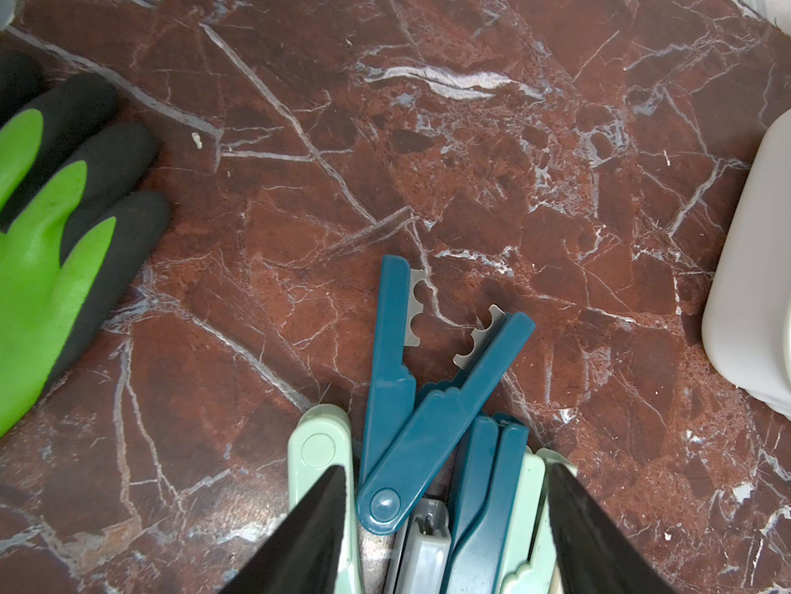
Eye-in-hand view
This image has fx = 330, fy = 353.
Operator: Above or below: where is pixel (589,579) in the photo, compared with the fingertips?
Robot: below
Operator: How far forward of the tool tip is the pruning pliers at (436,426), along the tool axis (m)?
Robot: 0.072 m
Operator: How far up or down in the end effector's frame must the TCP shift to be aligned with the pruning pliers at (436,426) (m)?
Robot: 0.056 m down
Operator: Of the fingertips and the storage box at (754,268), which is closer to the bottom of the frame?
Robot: the fingertips
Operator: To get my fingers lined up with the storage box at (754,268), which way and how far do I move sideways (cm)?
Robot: 20.8 cm to the right
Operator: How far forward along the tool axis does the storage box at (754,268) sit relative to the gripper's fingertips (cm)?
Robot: 14.5 cm
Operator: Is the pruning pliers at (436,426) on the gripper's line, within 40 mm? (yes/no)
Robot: no
